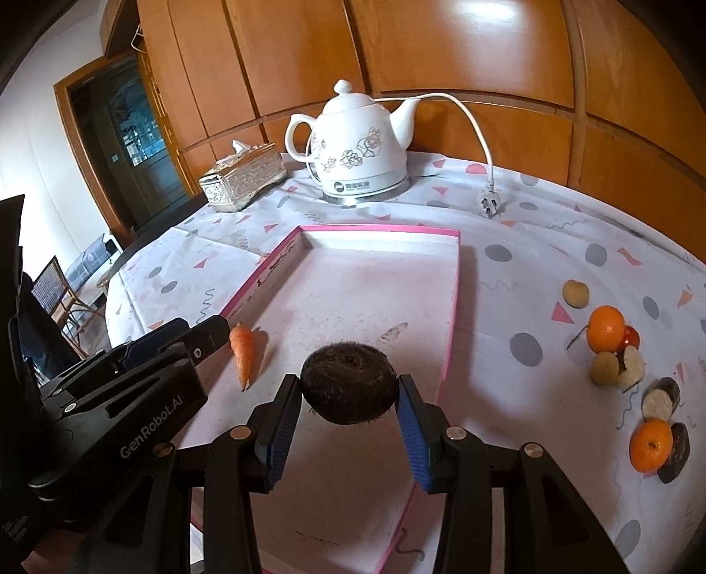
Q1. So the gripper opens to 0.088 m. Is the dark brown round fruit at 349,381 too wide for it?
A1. no

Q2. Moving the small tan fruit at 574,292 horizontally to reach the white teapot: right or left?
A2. left

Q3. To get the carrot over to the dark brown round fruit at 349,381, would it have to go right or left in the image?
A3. right

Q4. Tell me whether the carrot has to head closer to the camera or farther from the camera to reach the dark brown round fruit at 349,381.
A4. closer

